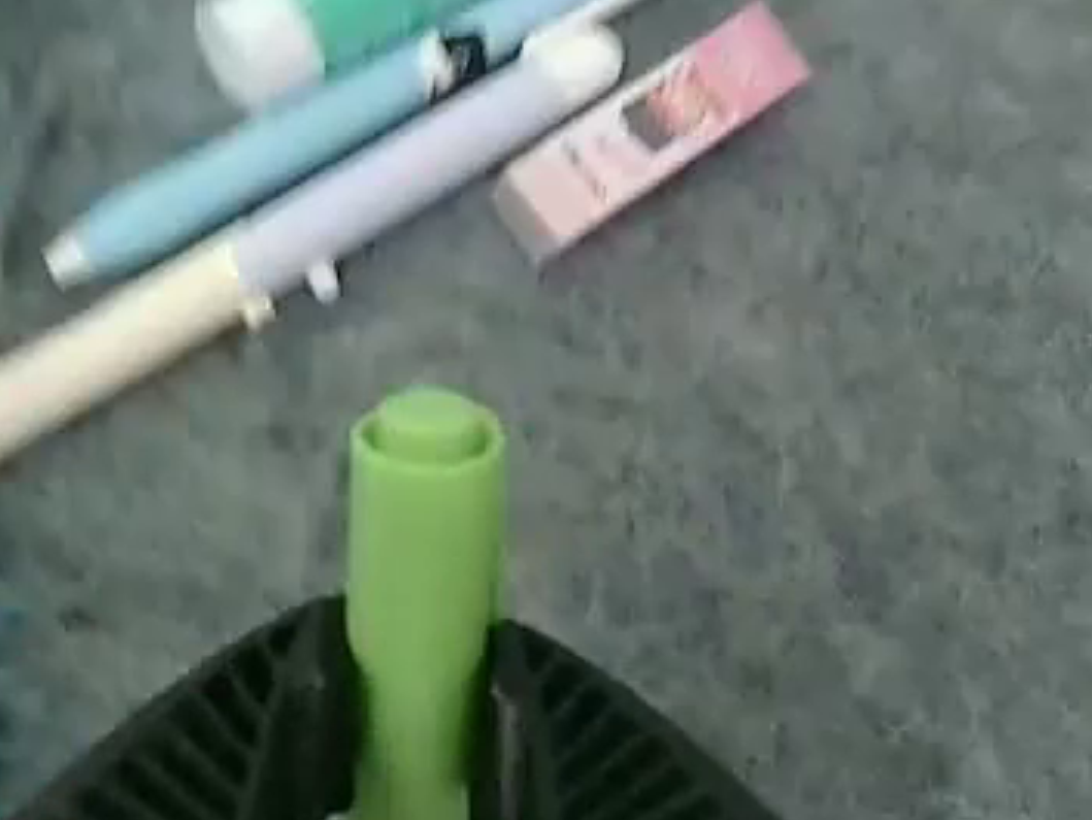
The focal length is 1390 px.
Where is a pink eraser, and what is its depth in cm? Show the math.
Pixel: (651, 131)
Edge pixels: (622, 92), (678, 174)
Apparent span = sqrt((678 - 622)**2 + (174 - 92)**2) = 99 px
Actual span ~ 1.7 cm
Distance from the camera = focal length * actual span / apparent span = 1390 * 1.7 / 99 = 23.9 cm
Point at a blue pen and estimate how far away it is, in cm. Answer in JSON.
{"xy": [394, 78], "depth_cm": 23.0}
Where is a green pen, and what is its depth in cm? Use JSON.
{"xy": [425, 543], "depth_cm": 12.3}
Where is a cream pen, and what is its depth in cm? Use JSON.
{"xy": [239, 280], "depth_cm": 21.7}
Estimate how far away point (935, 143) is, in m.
0.26
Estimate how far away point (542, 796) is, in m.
0.11
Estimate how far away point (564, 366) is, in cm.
23.4
